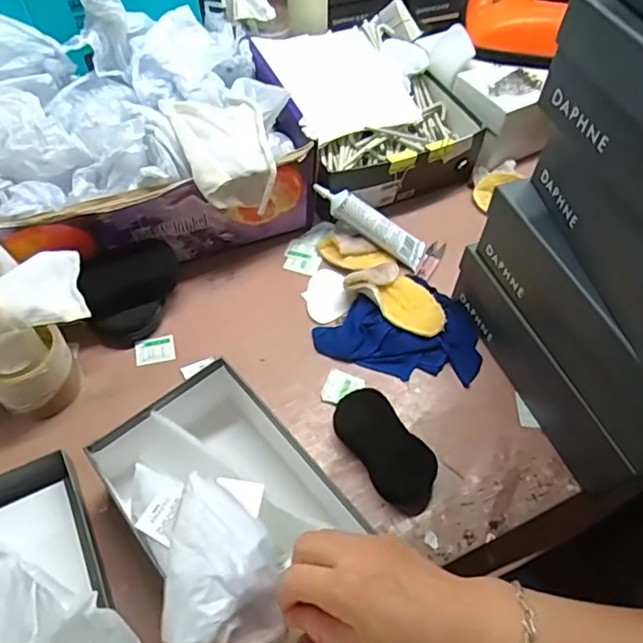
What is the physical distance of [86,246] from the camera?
0.620m

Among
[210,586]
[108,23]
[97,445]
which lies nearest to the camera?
[210,586]

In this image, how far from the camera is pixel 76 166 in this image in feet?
2.045

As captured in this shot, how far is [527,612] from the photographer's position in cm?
31.7

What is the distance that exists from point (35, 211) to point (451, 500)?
0.538 meters

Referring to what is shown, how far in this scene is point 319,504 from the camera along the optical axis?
22.01 inches

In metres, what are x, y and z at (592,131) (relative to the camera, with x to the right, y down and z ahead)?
(0.209, -0.147, 0.420)

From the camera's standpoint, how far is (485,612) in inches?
12.39

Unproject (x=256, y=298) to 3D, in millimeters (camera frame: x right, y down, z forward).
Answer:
(-84, -30, 707)

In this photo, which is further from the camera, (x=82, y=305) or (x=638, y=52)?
(x=82, y=305)

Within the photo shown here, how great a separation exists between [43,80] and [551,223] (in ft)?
2.019

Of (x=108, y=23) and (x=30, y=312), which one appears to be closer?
(x=30, y=312)

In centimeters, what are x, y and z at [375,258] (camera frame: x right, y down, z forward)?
(7.3, -8.5, 73.2)

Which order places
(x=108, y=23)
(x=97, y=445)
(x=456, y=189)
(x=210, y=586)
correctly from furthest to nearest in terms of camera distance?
(x=456, y=189) > (x=108, y=23) > (x=97, y=445) > (x=210, y=586)

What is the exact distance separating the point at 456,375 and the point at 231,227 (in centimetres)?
34.1

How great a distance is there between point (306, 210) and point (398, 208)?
0.529 ft

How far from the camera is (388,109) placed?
0.808 m

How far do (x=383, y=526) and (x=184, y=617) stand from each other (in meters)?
0.263

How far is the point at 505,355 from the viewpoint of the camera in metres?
0.635

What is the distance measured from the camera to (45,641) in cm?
39.5

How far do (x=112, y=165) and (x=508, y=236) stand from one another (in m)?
0.446

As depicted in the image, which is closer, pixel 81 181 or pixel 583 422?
pixel 583 422

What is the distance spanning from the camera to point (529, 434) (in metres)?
0.607
